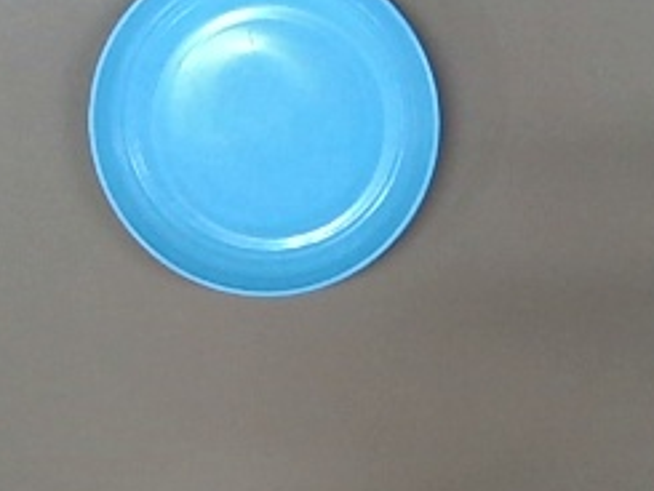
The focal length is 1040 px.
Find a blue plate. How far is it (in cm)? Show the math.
Position in the image: (265, 113)
Edges: (89, 122), (439, 122)
Size in the image = 439 - 89 = 350 px
Actual size ~ 20.0 cm
Depth = focal length * actual size / size in the image = 1040 * 20.0 / 350 = 59.4 cm
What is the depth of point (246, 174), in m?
0.616
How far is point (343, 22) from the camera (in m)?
0.597
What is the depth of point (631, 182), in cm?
62.4
